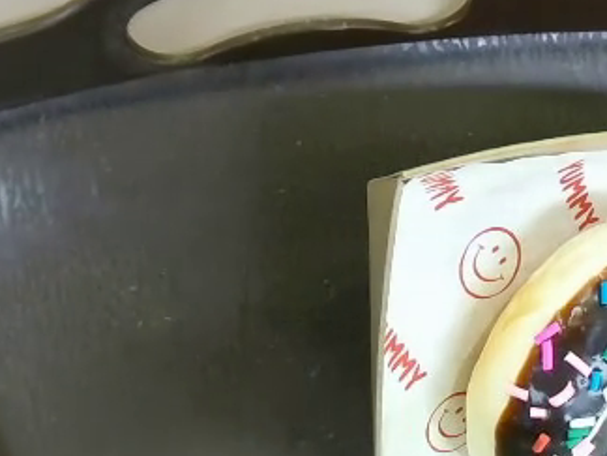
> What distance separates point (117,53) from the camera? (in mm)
165
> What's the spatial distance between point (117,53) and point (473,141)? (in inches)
4
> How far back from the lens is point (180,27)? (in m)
0.17
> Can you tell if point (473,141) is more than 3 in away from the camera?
yes
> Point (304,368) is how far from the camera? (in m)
0.20
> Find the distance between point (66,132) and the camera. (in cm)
18
